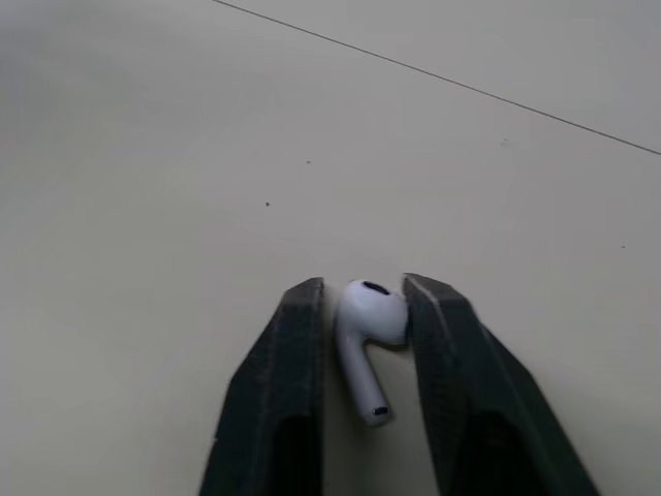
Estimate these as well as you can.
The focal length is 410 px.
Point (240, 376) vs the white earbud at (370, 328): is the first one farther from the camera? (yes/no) no
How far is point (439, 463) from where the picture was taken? 0.070 m
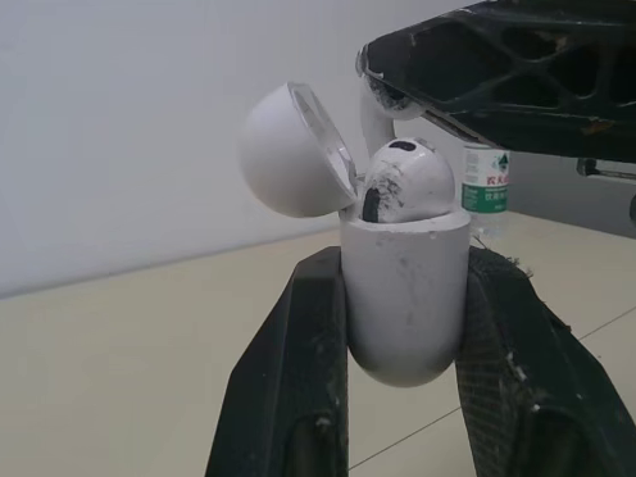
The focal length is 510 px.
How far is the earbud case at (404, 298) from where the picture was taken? 0.075 m
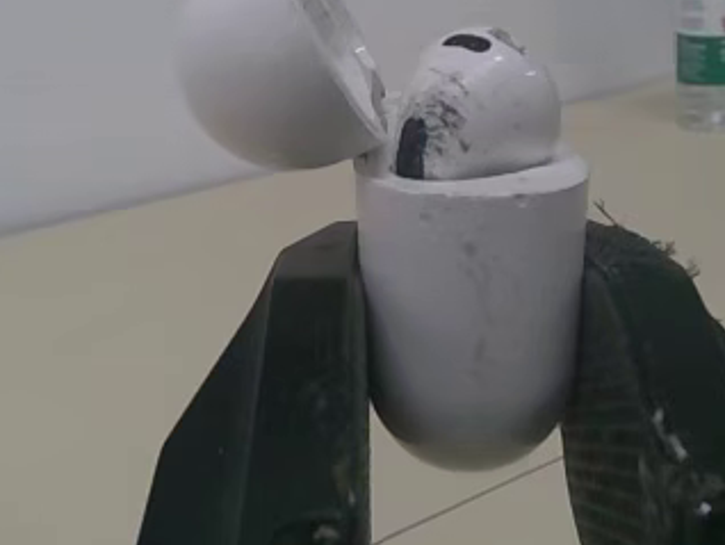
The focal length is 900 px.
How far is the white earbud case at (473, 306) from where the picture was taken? 0.075 m
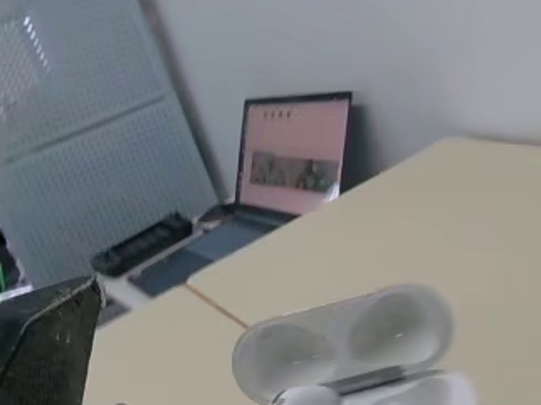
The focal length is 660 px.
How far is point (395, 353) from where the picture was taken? 0.144 m
